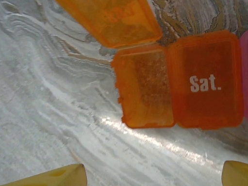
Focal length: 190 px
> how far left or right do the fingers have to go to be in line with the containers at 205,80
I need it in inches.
The lateral shift required before the jaws line up with the containers at 205,80 is 0.9 inches right.
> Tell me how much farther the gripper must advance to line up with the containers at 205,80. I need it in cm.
The forward distance from the fingertips along the approach axis to the containers at 205,80 is 0.8 centimeters.
